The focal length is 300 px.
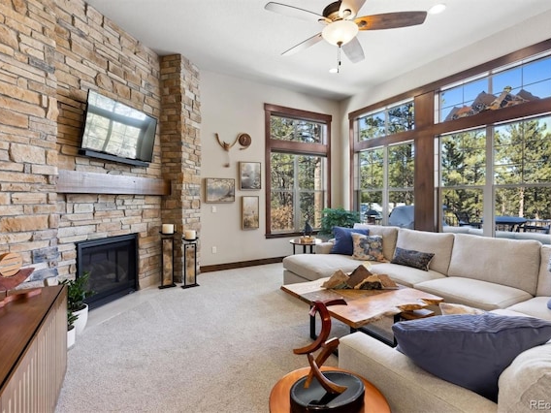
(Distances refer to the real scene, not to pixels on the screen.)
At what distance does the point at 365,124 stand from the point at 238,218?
323 cm

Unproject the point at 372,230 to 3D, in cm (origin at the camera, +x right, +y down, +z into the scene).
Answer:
(146, 36, 446)

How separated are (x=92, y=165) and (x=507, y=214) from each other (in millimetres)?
5258

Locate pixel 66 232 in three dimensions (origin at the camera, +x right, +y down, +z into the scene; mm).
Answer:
(-2170, 266, 3150)

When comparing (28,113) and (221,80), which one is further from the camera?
(221,80)

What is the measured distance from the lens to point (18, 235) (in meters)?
2.49

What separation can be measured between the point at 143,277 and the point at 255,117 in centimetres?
333

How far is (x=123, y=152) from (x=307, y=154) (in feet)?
12.0

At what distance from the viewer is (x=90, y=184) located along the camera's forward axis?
330 cm

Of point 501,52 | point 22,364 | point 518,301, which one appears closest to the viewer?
point 22,364

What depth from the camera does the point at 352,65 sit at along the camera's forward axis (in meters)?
4.75

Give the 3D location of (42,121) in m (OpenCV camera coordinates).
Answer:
(-2.06, -0.75, 2.68)

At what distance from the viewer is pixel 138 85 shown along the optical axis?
162 inches

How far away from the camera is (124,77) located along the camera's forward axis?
12.8ft

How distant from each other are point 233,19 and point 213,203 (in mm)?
2761

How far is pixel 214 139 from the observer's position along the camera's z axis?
5.17 m

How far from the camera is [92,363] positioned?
232 cm

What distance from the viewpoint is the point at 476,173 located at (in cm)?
422

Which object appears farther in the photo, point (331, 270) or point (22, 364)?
point (331, 270)

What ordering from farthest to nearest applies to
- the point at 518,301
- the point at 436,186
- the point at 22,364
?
the point at 436,186 > the point at 518,301 > the point at 22,364

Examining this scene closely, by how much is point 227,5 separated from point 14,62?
207 centimetres

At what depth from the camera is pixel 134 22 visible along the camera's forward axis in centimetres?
369

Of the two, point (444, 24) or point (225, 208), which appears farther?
point (225, 208)
